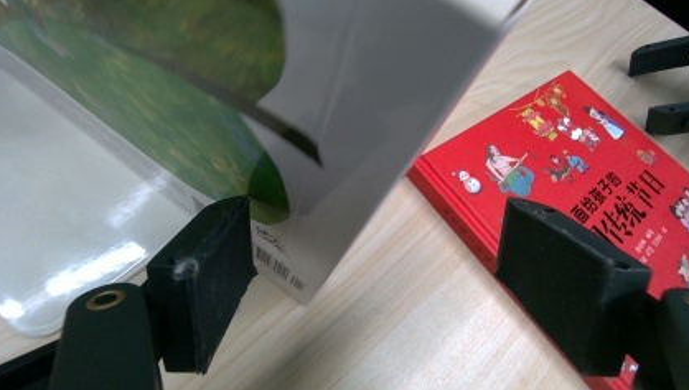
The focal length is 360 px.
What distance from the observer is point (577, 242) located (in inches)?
2.83

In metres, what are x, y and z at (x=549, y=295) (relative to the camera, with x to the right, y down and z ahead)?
(0.046, 0.023, 0.080)

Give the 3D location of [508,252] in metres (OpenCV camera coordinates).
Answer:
(0.043, 0.015, 0.093)

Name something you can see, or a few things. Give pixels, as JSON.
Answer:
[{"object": "white book", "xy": [383, 102]}]

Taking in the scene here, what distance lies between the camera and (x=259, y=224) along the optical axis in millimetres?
118

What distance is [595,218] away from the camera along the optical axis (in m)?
0.193

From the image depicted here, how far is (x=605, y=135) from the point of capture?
0.233 meters

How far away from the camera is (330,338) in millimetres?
139

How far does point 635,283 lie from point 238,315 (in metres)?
0.121

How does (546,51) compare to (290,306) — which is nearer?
(290,306)

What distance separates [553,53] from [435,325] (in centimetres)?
25.8

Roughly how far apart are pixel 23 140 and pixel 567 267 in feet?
0.646

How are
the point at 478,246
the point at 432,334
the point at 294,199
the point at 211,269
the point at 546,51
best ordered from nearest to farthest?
the point at 211,269, the point at 294,199, the point at 432,334, the point at 478,246, the point at 546,51

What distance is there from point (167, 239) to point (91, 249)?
2.6 cm

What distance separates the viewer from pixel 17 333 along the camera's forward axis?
11.6 centimetres

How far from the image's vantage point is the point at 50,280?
0.410ft

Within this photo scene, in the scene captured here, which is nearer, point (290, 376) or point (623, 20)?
point (290, 376)

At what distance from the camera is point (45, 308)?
0.121m
